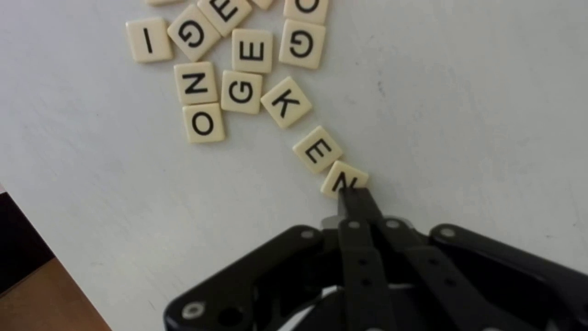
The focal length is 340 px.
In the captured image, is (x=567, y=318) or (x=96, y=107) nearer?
(x=567, y=318)

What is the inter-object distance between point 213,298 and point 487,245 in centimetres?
8.9

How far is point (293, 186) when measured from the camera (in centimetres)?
17.9

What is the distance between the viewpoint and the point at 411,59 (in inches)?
6.15

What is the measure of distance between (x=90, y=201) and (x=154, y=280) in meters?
0.059

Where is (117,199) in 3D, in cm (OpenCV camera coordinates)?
(-10.1, 1.8, 19.0)

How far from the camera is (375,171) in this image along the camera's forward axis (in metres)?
0.173

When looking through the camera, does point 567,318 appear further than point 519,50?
No

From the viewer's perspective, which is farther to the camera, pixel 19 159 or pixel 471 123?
pixel 19 159

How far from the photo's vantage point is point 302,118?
0.168 meters

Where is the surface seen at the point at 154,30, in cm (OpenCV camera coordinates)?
(-6.6, -6.4, 15.8)

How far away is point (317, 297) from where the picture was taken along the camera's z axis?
4.80 inches

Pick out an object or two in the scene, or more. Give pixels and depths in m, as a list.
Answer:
- white table (152,207): 0.190 m

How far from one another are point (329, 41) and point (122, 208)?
144 millimetres

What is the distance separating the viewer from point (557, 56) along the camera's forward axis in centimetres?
15.1

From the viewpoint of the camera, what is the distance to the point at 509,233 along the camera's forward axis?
0.177m

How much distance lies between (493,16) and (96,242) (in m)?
0.240

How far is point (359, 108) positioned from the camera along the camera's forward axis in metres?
0.164
